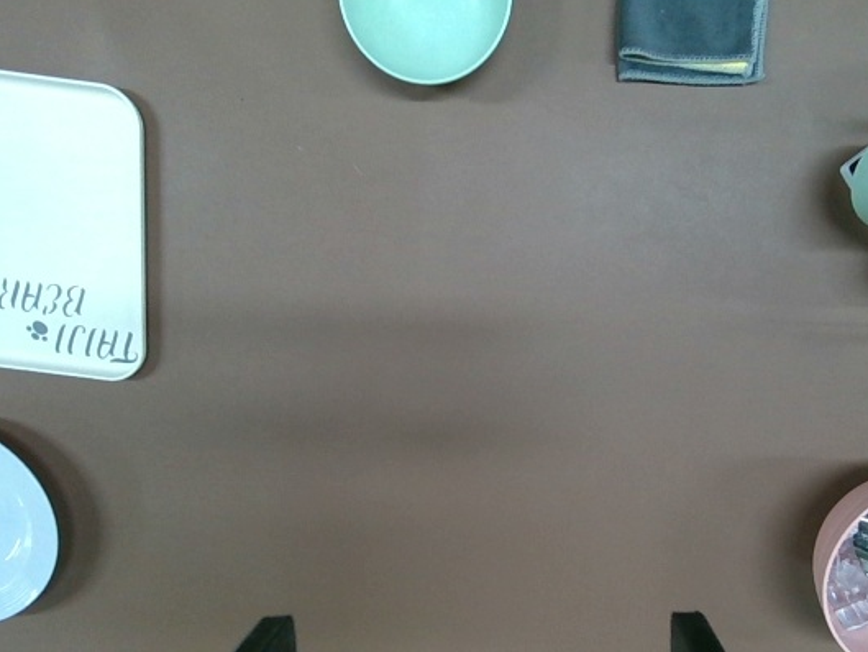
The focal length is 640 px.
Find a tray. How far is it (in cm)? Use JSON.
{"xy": [69, 133], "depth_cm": 56.0}
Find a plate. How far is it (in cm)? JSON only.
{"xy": [28, 544], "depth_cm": 63.3}
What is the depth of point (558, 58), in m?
0.543
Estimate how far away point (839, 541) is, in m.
0.539
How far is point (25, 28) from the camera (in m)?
0.546
